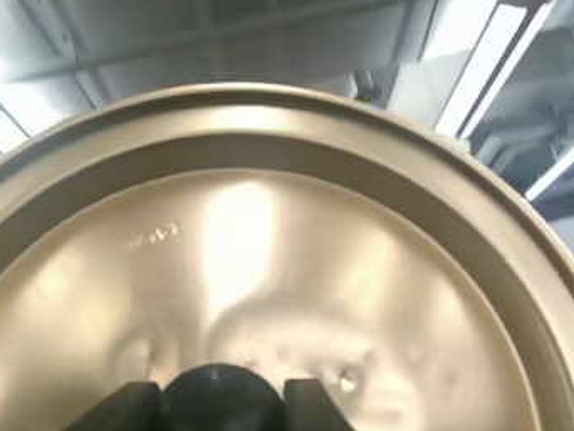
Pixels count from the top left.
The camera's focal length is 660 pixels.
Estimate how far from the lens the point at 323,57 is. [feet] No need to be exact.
9 feet

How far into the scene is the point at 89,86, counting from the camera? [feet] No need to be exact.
9 feet

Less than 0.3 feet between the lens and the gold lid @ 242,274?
nope

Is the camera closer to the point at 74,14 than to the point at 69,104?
yep

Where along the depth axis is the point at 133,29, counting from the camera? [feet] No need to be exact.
8 feet

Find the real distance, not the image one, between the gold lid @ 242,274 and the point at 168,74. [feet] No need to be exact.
9 feet

